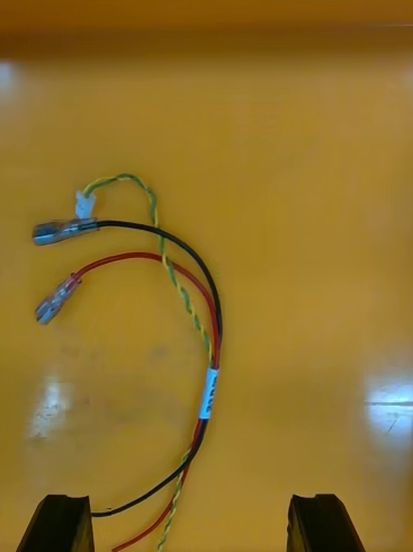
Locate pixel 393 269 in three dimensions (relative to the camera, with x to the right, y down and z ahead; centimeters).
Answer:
(6.7, -0.2, 16.0)

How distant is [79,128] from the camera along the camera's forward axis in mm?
142

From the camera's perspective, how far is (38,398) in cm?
18.0

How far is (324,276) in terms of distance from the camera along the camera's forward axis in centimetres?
16.1

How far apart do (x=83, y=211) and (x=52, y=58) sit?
47 mm

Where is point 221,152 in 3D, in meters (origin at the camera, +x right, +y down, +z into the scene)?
(0.005, -0.040, 0.145)

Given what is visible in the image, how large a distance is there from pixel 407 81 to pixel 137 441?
0.545 ft

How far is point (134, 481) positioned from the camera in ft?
0.643

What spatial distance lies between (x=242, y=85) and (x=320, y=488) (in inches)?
6.70

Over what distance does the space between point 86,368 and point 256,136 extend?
0.354ft

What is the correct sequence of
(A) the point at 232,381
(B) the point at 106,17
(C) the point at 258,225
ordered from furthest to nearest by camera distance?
1. (A) the point at 232,381
2. (C) the point at 258,225
3. (B) the point at 106,17

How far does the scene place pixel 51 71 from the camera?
5.34 inches

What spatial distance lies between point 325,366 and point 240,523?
9.2cm

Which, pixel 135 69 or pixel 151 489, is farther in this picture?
pixel 151 489

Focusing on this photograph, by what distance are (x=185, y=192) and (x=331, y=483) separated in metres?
0.145

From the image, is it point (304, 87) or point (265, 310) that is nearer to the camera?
point (304, 87)

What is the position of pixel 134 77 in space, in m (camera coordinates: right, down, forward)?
(-0.022, -0.061, 0.137)

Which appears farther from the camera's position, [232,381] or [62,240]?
[232,381]

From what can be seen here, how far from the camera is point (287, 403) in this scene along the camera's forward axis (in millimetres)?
181

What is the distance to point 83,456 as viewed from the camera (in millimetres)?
191

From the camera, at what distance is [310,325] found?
0.551ft

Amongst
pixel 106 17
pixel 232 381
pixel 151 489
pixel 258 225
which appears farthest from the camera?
pixel 151 489

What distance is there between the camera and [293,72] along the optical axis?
0.137m
